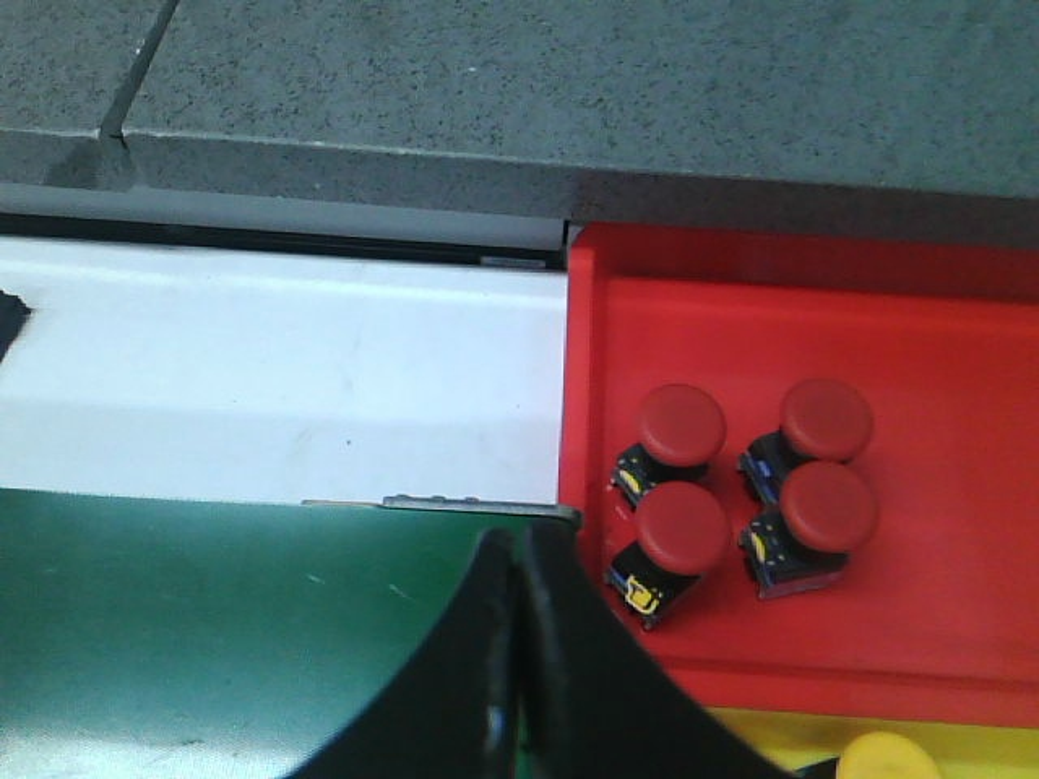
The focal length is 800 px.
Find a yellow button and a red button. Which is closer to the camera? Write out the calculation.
Yellow button: pixel (879, 755), depth ~ 27.0 cm
Red button: pixel (684, 526), depth ~ 31.0 cm
Compare the depths: 27.0 < 31.0
Closer: yellow button
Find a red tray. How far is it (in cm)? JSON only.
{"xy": [926, 633], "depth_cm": 36.2}
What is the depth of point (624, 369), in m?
0.432
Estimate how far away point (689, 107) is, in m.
0.406
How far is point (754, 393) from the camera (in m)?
0.425
